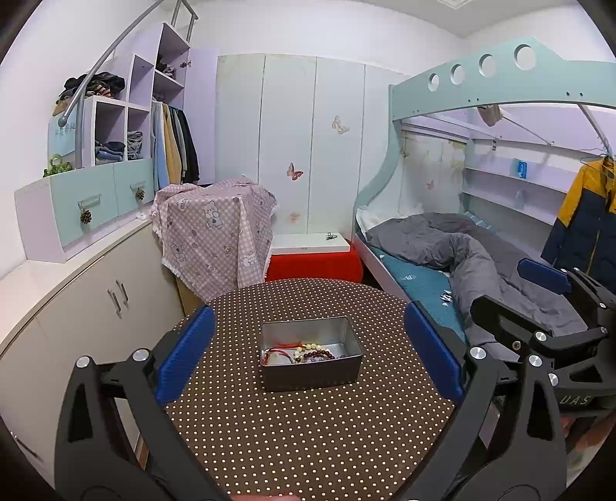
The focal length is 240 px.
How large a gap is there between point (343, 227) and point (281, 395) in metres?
1.704

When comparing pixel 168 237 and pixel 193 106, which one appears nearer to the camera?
pixel 168 237

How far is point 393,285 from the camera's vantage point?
3.981 ft

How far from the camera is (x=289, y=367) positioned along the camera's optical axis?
0.277m

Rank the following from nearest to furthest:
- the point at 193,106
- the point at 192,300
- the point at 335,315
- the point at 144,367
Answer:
the point at 144,367, the point at 335,315, the point at 192,300, the point at 193,106

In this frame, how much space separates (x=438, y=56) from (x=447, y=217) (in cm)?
156.5

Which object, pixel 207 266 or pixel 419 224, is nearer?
pixel 207 266

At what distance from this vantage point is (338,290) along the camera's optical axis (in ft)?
1.835

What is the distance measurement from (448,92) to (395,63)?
893 mm

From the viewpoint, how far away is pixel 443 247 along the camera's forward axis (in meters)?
1.169

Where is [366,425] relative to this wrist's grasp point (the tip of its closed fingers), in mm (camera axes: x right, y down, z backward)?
(76, 212, -106)

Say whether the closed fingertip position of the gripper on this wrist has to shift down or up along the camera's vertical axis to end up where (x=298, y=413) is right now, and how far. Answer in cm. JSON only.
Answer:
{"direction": "down", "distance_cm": 20.1}

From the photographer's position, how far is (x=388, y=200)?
1.888 meters

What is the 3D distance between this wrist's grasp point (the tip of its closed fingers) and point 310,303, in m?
0.401

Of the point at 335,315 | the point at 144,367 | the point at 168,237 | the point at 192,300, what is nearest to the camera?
the point at 144,367

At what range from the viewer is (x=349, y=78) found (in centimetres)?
152.2

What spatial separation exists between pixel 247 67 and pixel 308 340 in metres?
1.825

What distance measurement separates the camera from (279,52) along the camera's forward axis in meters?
1.385

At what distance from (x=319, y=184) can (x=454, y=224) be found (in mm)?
1061

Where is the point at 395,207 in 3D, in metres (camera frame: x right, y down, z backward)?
(0.733, -0.271, -1.912)

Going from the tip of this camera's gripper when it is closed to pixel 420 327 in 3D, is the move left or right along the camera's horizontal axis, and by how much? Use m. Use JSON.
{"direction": "right", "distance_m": 0.051}

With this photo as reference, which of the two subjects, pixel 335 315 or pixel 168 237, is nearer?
pixel 335 315

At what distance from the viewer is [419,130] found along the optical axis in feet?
5.570

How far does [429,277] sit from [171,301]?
139.8 cm

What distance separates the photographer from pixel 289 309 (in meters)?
0.493

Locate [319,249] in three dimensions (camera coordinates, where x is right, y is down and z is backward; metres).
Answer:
(0.070, 0.073, -1.640)

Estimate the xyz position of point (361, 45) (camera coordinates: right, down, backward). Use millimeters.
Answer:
(421, -1567, -1419)
